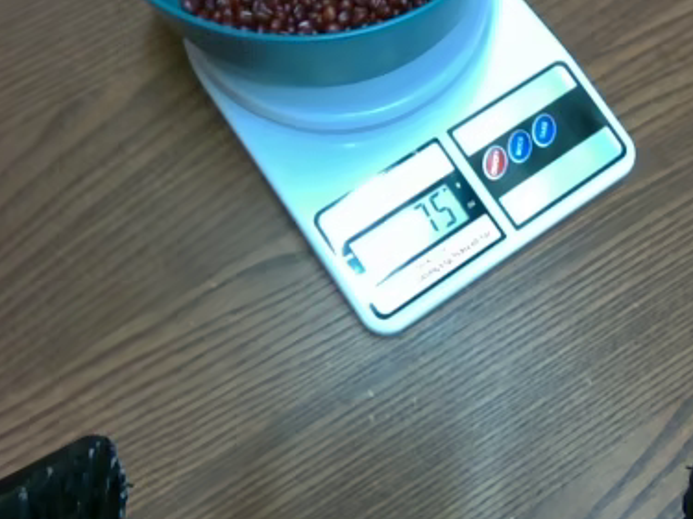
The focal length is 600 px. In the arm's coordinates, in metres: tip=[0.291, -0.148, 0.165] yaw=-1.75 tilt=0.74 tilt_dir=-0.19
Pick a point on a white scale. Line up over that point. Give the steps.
White scale: at (427, 163)
Where the gripper would land: (405, 447)
Error right in the picture ≈ 0.008 m
Error up in the picture ≈ 0.123 m
Picture right, in the arm's axes = (cos(yaw), sin(yaw)) = (cos(-1.75), sin(-1.75)) = (-0.178, -0.984)
Picture up, in the arm's axes = (-sin(yaw), cos(yaw)) = (0.984, -0.178)
Move = error right * picture right + error up * picture up = 0.008 * (-0.178, -0.984) + 0.123 * (0.984, -0.178) = (0.120, -0.030) m
Goal = tip + move = (0.291, -0.148) + (0.120, -0.030) = (0.411, -0.178) m
Length of the move = sqrt(0.120^2 + (-0.030)^2) = 0.124 m
Already lined up (within 0.02 m)? 0.124 >= 0.02, so no
